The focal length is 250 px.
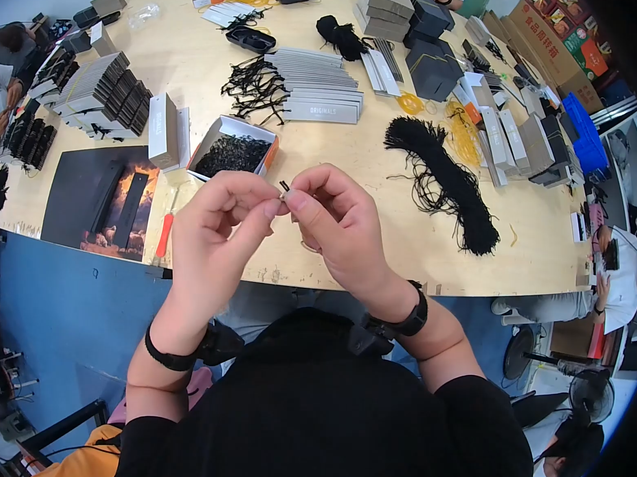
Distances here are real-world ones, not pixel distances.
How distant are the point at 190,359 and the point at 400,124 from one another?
48.0cm

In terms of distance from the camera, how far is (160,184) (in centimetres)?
32.7

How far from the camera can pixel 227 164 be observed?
34.8 centimetres

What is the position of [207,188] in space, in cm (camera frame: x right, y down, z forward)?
(-7.2, -3.4, 15.1)

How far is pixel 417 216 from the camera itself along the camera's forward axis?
39.2 cm

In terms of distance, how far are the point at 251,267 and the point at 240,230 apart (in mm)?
182

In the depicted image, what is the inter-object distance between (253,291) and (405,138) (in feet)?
1.354

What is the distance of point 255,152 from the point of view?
13.78 inches

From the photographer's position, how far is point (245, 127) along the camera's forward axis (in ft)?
1.154

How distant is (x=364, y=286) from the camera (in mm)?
200

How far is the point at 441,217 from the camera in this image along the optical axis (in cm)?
39.9

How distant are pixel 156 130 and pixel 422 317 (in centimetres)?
43.1

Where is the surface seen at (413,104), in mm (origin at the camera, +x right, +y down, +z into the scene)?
(201, -267, 428)

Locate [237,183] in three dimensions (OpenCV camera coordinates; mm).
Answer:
(-53, -37, 157)

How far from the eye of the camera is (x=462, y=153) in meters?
0.436

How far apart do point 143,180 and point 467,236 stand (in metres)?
0.570

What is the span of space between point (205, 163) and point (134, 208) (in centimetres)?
13.9

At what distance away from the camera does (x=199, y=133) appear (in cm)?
35.0
